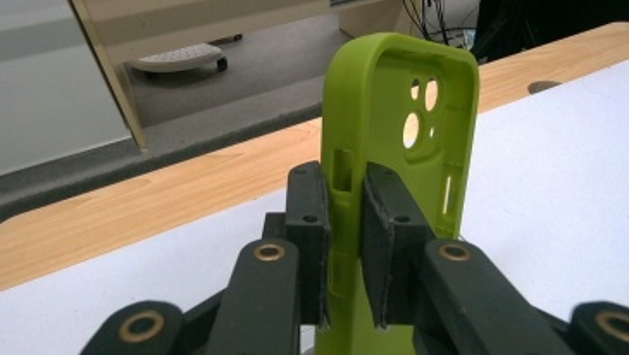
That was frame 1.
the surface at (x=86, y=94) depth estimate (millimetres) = 1129
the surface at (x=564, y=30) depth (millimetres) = 1315
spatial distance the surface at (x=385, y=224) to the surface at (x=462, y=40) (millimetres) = 1945
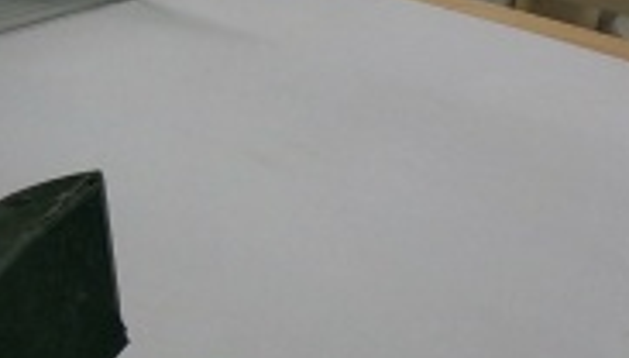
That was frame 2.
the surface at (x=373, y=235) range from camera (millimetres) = 261
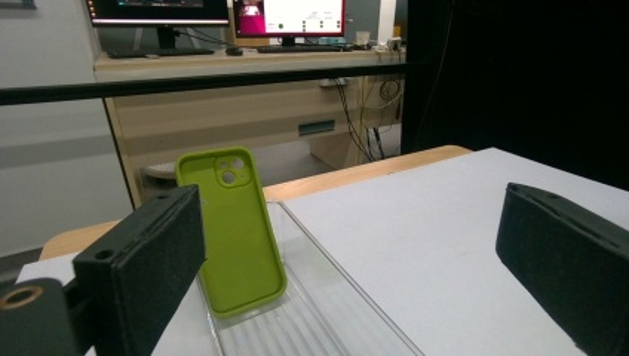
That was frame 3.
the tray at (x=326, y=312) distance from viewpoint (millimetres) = 294
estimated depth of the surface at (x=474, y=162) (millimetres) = 614
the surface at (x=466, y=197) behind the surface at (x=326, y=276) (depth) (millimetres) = 228
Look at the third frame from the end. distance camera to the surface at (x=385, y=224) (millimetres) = 72
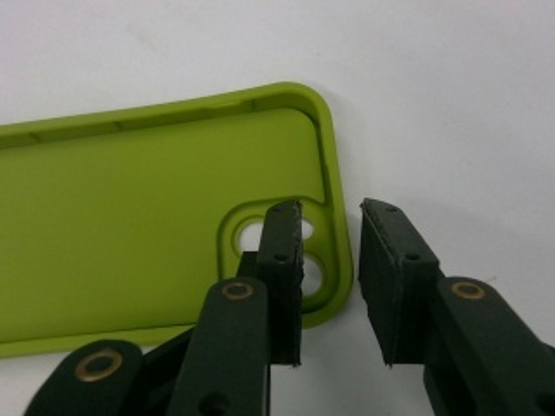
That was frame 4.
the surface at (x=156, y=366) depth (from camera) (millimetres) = 63
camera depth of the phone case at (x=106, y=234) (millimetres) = 131
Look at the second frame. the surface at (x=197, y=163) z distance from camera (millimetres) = 301
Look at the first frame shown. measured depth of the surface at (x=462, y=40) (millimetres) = 1770
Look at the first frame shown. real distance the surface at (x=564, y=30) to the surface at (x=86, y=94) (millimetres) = 1610
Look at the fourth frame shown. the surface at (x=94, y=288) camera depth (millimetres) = 127
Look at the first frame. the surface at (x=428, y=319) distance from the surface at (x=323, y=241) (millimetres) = 23
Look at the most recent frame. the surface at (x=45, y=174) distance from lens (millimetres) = 141
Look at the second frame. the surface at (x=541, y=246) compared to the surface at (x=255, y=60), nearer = surface at (x=541, y=246)
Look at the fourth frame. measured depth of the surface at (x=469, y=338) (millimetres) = 54
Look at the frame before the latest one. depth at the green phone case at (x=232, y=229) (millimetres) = 308
